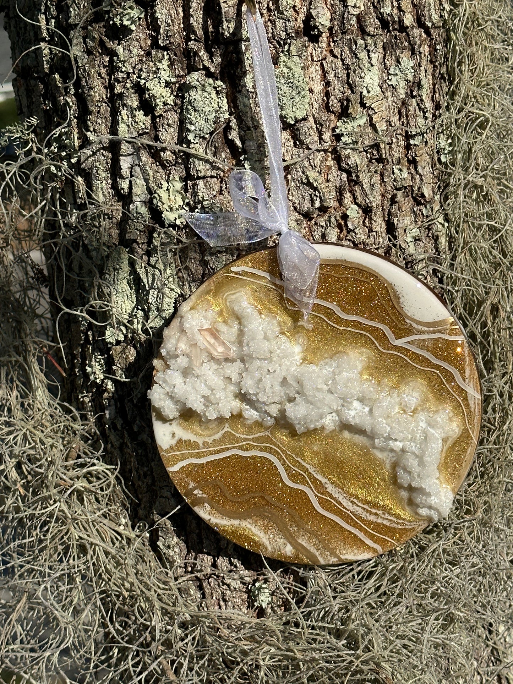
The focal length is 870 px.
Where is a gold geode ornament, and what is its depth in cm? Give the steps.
Position in the image: (317, 406)
Edges: (152, 390), (478, 425)
Size in the image = sqrt((478 - 152)**2 + (425 - 390)**2) = 328 px
Real size ~ 10.1 cm
Depth = focal length * real size / size in the image = 870 * 10.1 / 328 = 26.8 cm
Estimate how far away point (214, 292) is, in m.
0.271
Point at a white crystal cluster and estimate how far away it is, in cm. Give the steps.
Position in the image: (302, 394)
Edges: (165, 337), (439, 451)
Size in the image = sqrt((439 - 165)**2 + (451 - 337)**2) = 297 px
Real size ~ 9.1 cm
Depth = focal length * real size / size in the image = 870 * 9.1 / 297 = 26.7 cm
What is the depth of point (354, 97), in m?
0.270
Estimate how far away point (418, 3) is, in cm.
27.2
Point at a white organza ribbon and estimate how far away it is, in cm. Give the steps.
Position in the image: (254, 193)
Edges: (246, 12), (304, 313)
Size in the image = sqrt((304 - 246)**2 + (313 - 12)**2) = 307 px
Real size ~ 9.3 cm
Depth = focal length * real size / size in the image = 870 * 9.3 / 307 = 26.4 cm
